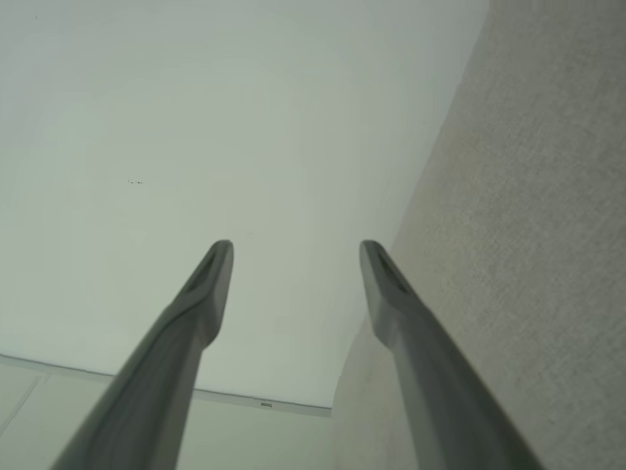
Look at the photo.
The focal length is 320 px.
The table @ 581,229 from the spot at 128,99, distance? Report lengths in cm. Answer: 64.5 cm.
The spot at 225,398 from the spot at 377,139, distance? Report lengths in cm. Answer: 100.2 cm.
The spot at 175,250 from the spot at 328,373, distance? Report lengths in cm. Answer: 61.0 cm.
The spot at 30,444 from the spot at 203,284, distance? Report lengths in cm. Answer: 109.4 cm.
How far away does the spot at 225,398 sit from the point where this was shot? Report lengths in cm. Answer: 109.9 cm.
